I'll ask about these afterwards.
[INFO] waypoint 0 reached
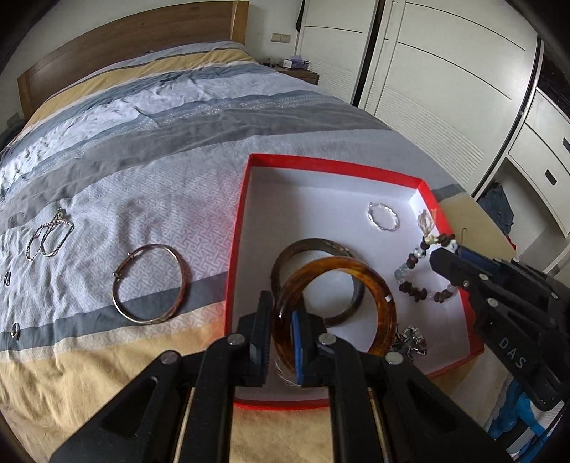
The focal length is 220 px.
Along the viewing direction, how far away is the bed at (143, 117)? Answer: 13.4 inches
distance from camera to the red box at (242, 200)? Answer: 6.7 inches
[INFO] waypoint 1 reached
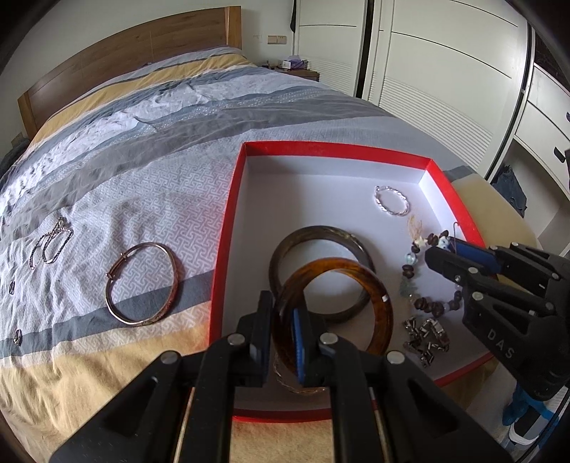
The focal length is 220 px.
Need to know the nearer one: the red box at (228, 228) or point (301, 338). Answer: point (301, 338)
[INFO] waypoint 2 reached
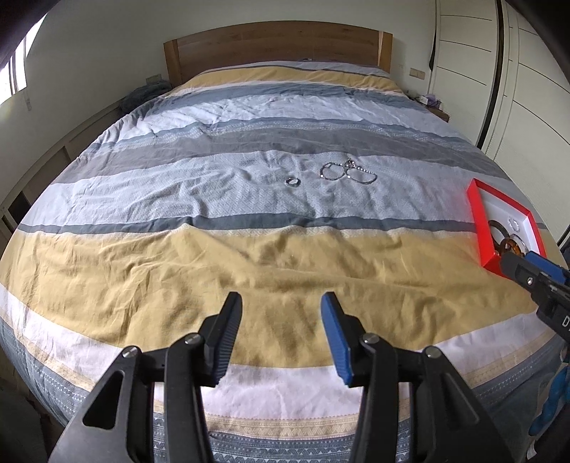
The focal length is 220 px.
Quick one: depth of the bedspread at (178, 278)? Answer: 8.8 inches
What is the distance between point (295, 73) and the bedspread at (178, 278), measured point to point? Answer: 54.3 inches
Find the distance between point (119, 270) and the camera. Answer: 9.0 inches
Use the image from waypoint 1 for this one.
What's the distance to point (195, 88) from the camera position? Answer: 22.3 inches
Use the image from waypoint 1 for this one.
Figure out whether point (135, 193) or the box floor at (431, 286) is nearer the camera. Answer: the box floor at (431, 286)
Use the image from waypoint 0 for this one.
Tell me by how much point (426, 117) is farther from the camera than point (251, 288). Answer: 24.5 inches
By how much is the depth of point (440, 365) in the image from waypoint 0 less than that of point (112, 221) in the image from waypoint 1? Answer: 1.6 inches
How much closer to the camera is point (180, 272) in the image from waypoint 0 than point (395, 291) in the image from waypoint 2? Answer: 1.9 inches
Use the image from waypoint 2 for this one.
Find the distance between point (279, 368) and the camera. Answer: 6.7 inches
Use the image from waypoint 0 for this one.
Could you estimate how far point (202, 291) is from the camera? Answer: 6.0 inches
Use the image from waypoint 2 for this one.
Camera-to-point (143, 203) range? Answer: 12.4 inches
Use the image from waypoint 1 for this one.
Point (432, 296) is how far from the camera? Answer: 5.3 inches
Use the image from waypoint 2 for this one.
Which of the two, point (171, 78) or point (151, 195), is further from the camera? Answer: point (171, 78)
